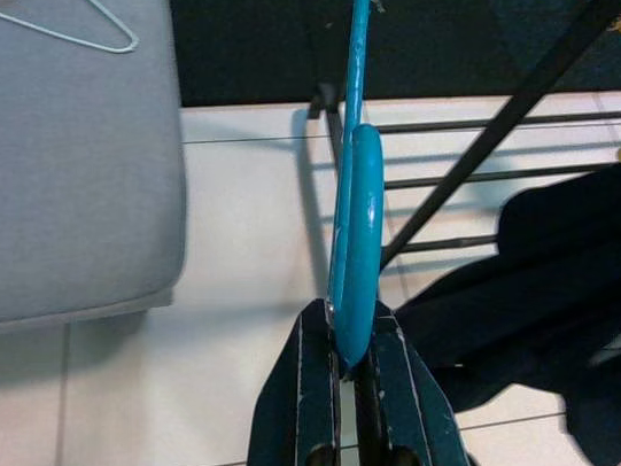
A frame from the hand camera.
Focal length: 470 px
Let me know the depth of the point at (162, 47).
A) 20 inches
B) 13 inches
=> A) 20 inches
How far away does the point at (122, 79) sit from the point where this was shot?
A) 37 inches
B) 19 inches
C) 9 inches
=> B) 19 inches
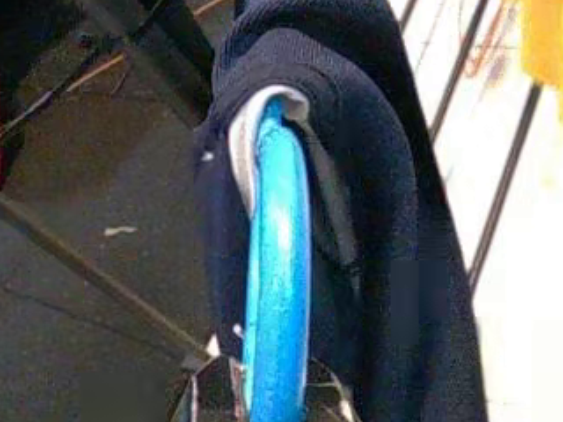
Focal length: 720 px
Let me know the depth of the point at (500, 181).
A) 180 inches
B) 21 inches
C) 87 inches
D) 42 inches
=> D) 42 inches
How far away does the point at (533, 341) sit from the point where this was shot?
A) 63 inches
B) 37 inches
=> B) 37 inches
